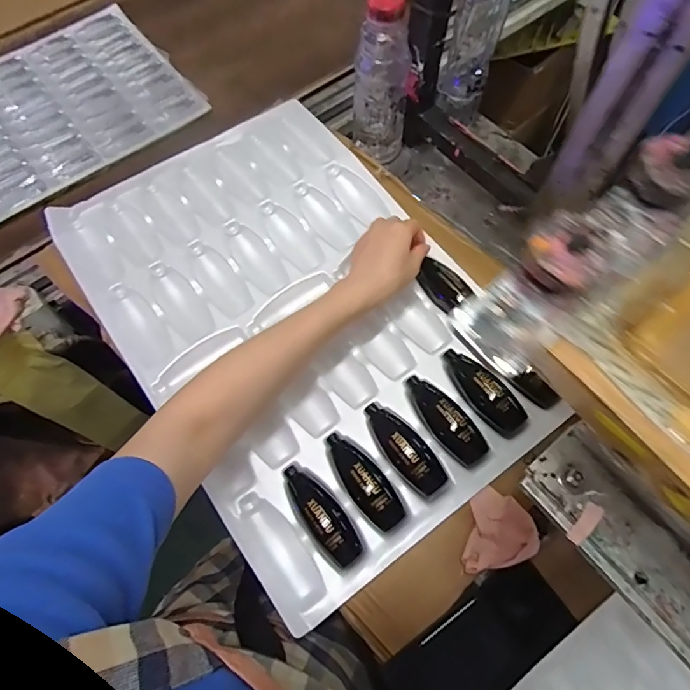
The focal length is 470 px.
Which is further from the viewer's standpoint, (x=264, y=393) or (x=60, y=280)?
(x=60, y=280)

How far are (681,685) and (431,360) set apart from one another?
338 mm

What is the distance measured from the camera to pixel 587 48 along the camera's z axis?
0.458m

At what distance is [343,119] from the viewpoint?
2.586ft

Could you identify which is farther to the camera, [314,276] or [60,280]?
[60,280]

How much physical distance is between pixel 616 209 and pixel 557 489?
0.143 m

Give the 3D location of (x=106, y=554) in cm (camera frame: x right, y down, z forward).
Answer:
(-13.4, 11.8, 26.5)

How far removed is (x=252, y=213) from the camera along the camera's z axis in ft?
1.929

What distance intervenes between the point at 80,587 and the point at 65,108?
786 millimetres

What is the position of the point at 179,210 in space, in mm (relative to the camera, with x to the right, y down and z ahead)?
(-206, -167, 585)

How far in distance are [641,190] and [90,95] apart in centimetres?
86.0

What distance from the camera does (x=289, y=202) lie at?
59.3cm

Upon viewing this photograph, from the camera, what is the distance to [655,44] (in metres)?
0.341

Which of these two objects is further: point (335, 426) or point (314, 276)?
point (314, 276)

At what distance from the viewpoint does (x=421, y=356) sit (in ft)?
1.644

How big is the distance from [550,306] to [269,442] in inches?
13.87

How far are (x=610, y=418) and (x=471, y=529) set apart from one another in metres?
0.296

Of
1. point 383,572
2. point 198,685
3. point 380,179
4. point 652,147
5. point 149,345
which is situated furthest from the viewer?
point 380,179

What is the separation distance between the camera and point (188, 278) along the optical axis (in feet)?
1.819

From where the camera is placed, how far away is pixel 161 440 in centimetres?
36.1

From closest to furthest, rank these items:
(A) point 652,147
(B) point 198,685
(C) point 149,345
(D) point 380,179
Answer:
(A) point 652,147, (B) point 198,685, (C) point 149,345, (D) point 380,179

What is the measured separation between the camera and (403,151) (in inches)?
26.09

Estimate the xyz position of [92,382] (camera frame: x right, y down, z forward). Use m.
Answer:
(-0.419, 0.062, 0.783)
